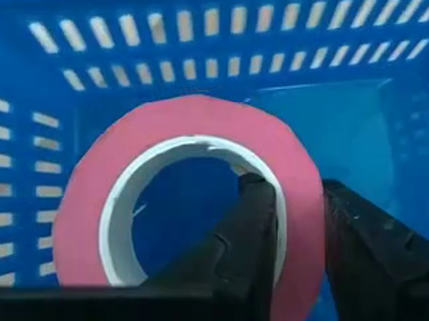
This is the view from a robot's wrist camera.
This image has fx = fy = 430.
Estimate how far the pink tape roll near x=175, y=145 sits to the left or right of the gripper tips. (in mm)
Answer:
Left by 31mm.
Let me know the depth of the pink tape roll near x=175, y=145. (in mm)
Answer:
Approximately 107mm.
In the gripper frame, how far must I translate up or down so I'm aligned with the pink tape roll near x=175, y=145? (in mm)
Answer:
Up by 14mm.
